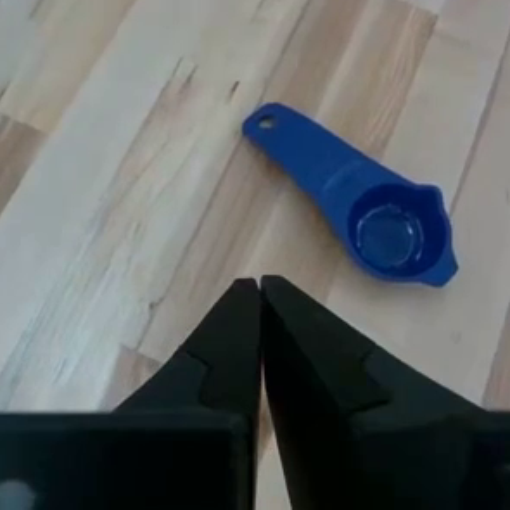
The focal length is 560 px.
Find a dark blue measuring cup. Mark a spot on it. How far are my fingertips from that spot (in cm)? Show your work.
Where the fingertips would meet: at (257, 303), depth ≈ 11.0 cm
Dark blue measuring cup: at (386, 216), depth ≈ 29.4 cm
Ahead = object depth - fingertip depth = 29.4 - 11.0 = 18.4 cm
Right of the fingertips ≈ 8.5 cm
Down from the fingertips ≈ -1.3 cm
Total distance = sqrt(ahead^2 + right^2 + down^2) = sqrt(18.4^2 + 8.5^2 + (-1.3)^2) = 20.3 cm
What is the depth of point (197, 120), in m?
0.325
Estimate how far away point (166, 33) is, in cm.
34.5
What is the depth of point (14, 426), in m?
0.035
